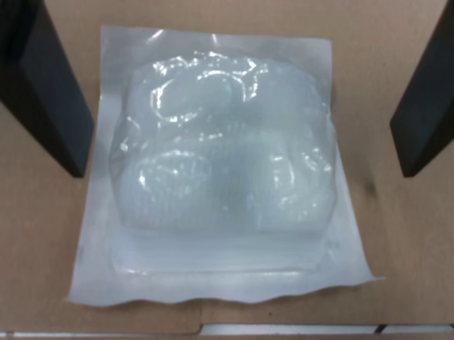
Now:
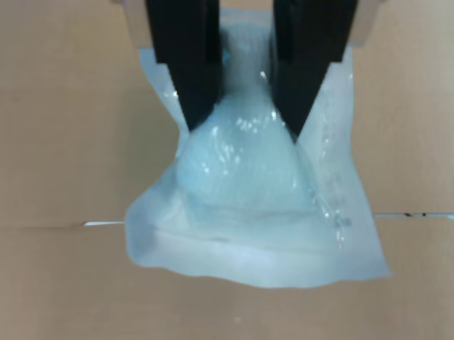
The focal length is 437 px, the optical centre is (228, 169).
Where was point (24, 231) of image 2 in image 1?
out of view
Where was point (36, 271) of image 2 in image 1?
out of view
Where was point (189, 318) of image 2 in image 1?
out of view
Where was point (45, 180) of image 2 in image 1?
out of view
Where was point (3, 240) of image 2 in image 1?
out of view
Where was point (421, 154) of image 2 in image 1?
out of view
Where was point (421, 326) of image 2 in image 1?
out of view
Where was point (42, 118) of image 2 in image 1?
out of view
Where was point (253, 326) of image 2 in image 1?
out of view
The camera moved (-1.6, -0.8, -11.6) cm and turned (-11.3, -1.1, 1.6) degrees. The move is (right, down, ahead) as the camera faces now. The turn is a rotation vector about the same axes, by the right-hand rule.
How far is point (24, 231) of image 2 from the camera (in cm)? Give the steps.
Match in image 1: out of view, so can't triangulate
Estimated depth ~ 21.4 cm
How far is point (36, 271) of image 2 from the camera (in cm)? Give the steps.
Match in image 1: out of view, so can't triangulate
Estimated depth ~ 20.8 cm
